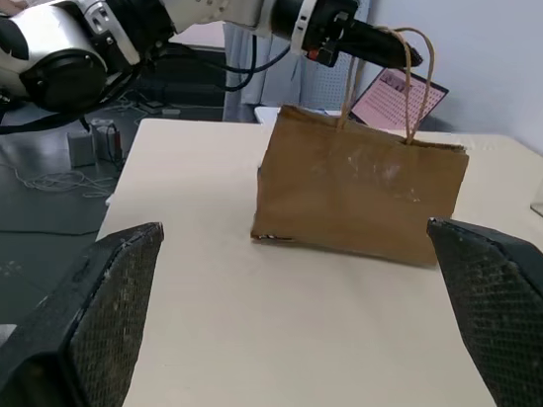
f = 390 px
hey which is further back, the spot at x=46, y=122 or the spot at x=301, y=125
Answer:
The spot at x=301, y=125.
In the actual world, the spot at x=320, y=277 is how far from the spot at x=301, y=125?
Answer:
Around 15.2cm.
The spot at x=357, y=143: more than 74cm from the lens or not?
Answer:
Nope.
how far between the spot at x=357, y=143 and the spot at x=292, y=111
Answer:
Around 7.4cm.
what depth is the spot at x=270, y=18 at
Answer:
Around 35.6cm.
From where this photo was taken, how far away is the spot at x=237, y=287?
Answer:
Around 35.5cm.
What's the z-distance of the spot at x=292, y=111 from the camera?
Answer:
Around 39.2cm.
